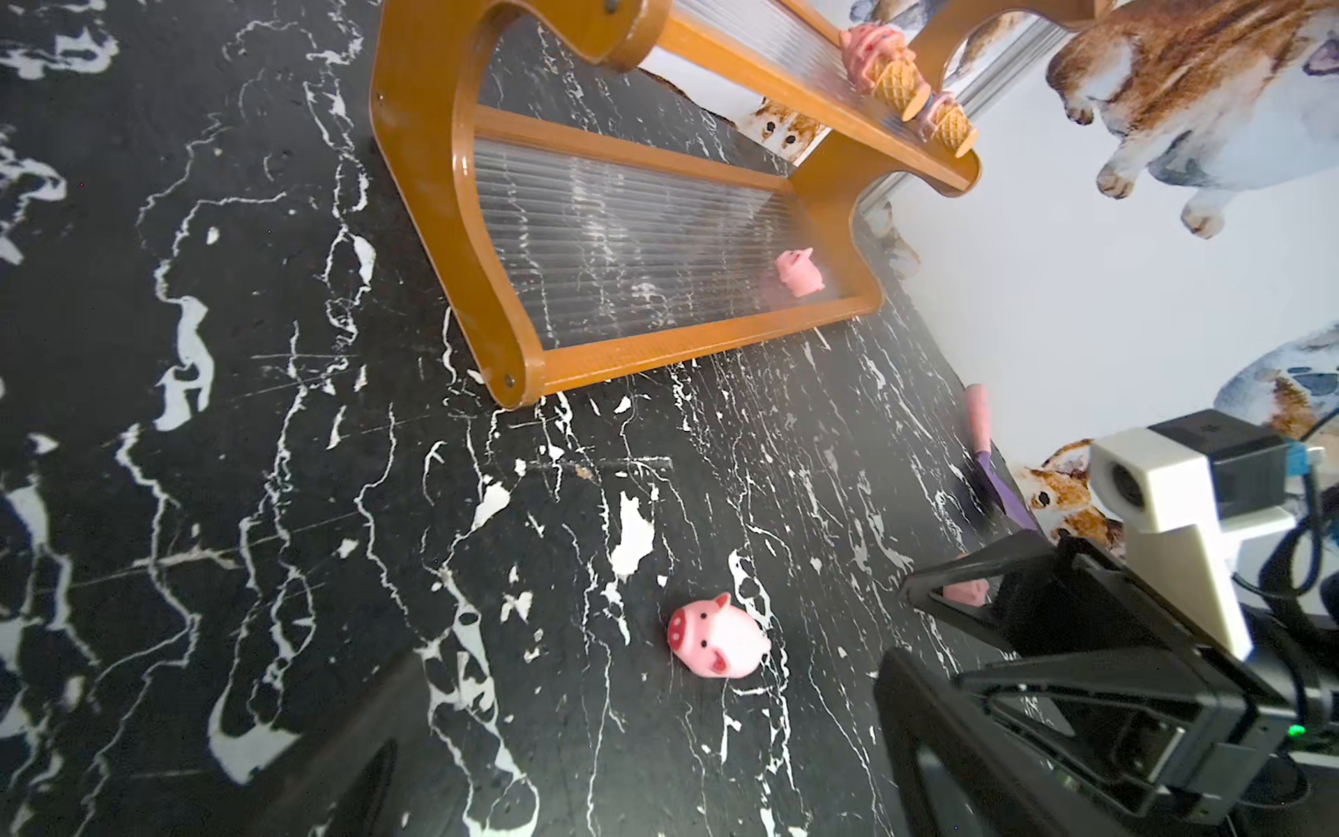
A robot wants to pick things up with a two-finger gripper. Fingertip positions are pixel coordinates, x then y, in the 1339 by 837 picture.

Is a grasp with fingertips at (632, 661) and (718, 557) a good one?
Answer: No

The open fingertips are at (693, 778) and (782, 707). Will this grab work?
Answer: No

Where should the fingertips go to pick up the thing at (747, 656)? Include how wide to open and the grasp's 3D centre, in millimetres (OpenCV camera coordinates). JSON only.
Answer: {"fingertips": [[645, 602], [764, 681]], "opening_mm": 79, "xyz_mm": [26, 109, 231]}

